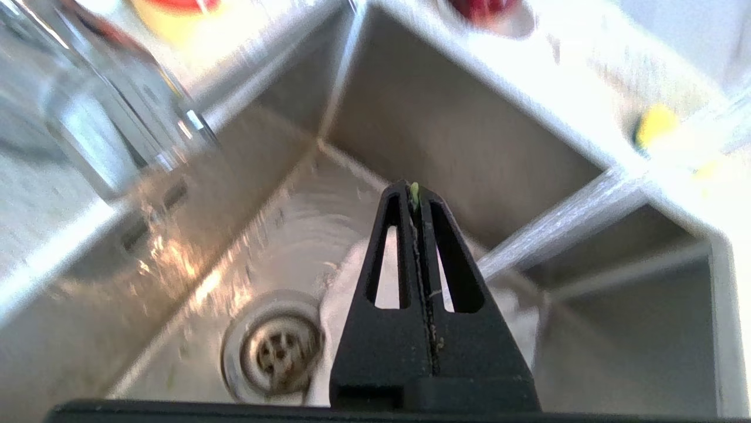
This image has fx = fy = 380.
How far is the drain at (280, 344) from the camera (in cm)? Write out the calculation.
Real size ≈ 10.5 cm
Endpoints: (222, 352), (322, 339)
Size in pixels = √((322 - 222)² + (352 - 339)²) = 101 px
Depth = focal length × real size / size in pixels = 380 × 10.5 / 101 = 39.5 cm
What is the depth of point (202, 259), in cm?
38.0
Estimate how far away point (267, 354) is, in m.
0.406
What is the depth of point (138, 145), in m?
0.134
